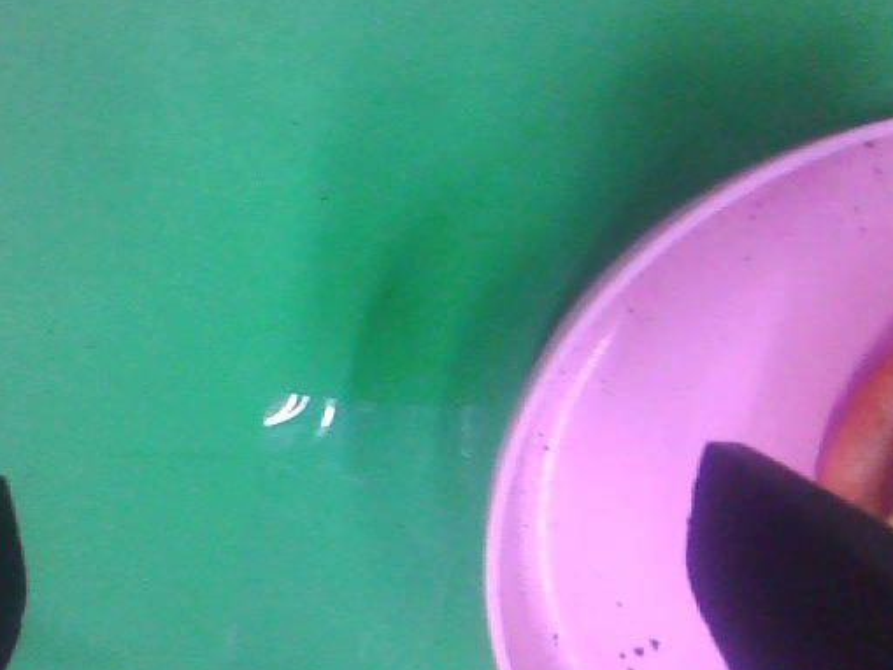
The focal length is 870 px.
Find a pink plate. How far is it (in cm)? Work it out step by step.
Pixel: (730, 330)
Edges: (535, 377), (813, 462)
Size in the image = √((813 - 535)² + (462 - 377)²) = 291 px
Physical size ≈ 7.6 cm
Distance = focal length · physical size / size in the image = 870 · 7.6 / 291 = 22.7 cm
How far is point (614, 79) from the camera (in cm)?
21.1
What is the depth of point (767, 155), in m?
0.214
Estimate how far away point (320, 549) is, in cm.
24.3
